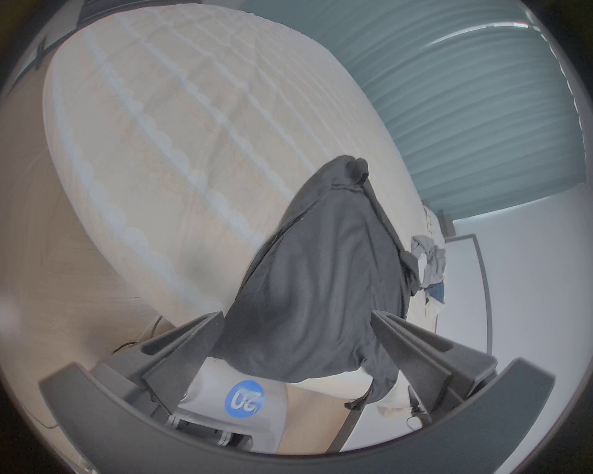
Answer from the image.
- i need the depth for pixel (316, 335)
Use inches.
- roughly 7.1 inches
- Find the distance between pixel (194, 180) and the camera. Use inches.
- roughly 5.0 inches
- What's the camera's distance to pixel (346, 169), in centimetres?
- roughly 29.4 centimetres
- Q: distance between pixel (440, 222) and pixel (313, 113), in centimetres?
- roughly 188.9 centimetres
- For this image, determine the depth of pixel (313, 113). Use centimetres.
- roughly 28.1 centimetres
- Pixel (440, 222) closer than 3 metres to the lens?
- yes
